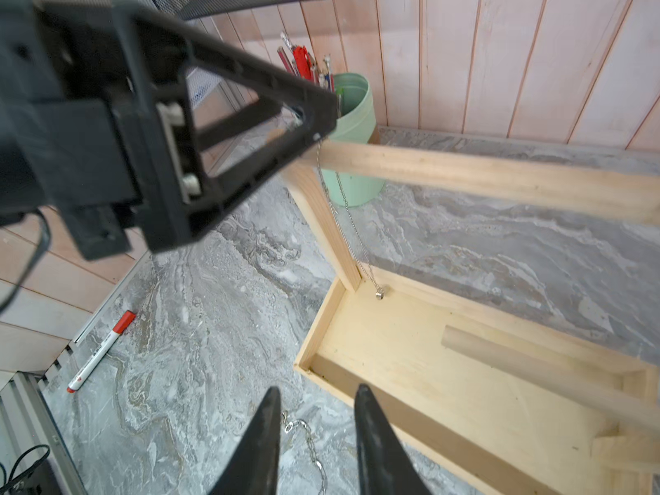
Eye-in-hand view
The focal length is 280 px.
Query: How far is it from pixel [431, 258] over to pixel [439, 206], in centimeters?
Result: 8.5 centimeters.
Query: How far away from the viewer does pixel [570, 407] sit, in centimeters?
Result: 27.5 centimeters.
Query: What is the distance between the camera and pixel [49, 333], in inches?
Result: 20.0 inches.
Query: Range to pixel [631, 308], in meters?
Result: 0.300 meters.
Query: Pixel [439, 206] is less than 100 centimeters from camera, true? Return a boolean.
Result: True
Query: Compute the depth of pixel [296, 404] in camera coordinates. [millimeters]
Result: 355 millimeters.
